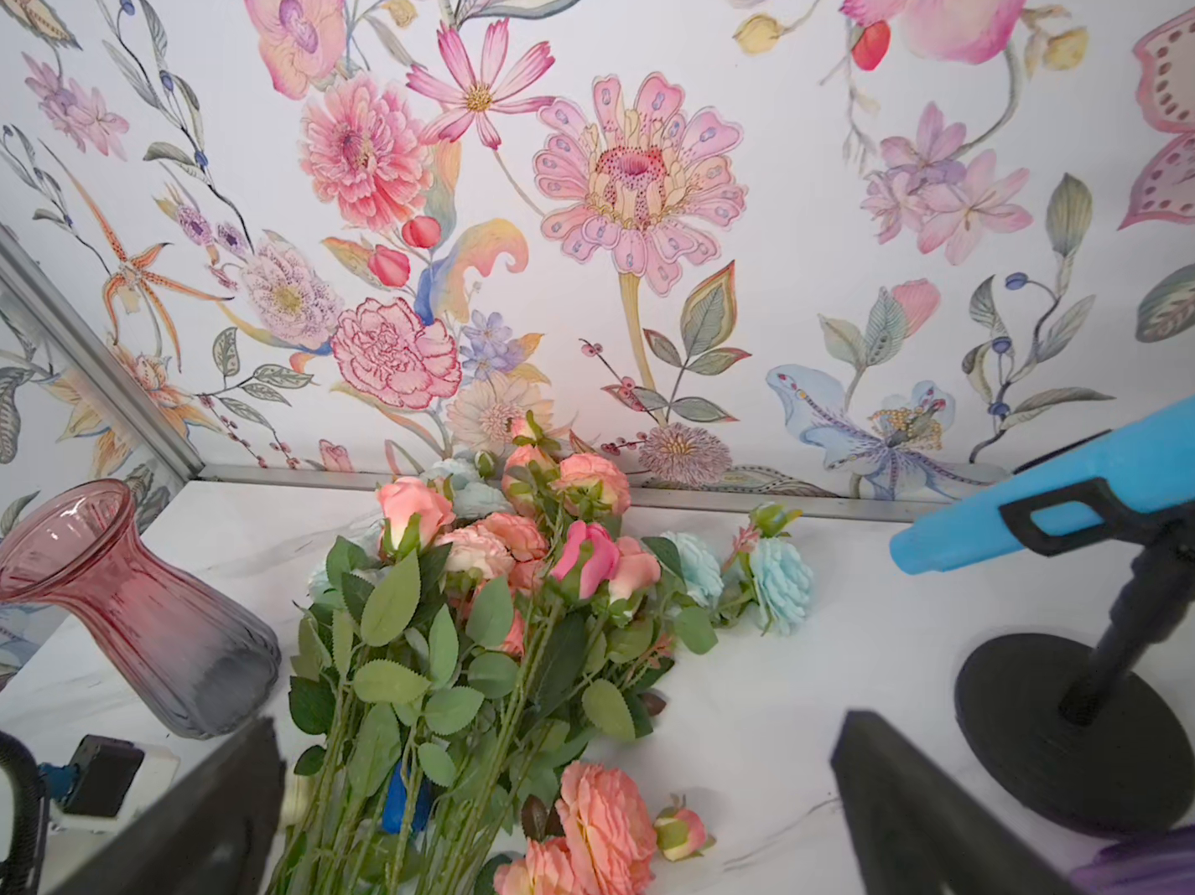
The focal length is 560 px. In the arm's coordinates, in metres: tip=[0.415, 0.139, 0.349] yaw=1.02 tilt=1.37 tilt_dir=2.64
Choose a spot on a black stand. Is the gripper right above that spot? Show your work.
Black stand: at (1076, 732)
Going straight down, the gripper lands: below the picture
Error right in the picture ~ 0.248 m
Error up in the picture ~ 0.122 m
Picture right, in the arm's axes = (cos(yaw), sin(yaw)) = (cos(1.02), sin(1.02)) = (0.523, 0.852)
Picture up, in the arm's axes = (-sin(yaw), cos(yaw)) = (-0.852, 0.523)
Move = error right * picture right + error up * picture up = 0.248 * (0.523, 0.852) + 0.122 * (-0.852, 0.523) = (0.026, 0.275) m
New position = tip + move = (0.415, 0.139) + (0.026, 0.275) = (0.441, 0.414) m
Length of the move = sqrt(0.026**2 + 0.275**2) = 0.276 m
Lined up (within 0.02 m)? 0.276 >= 0.02, so no
